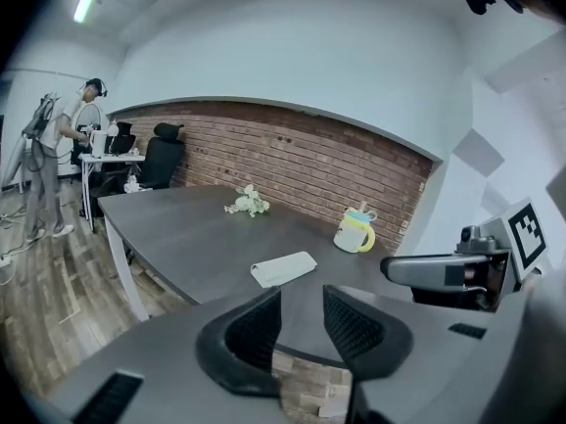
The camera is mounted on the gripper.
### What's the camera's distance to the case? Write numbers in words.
Thirteen inches.

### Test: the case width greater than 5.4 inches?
No.

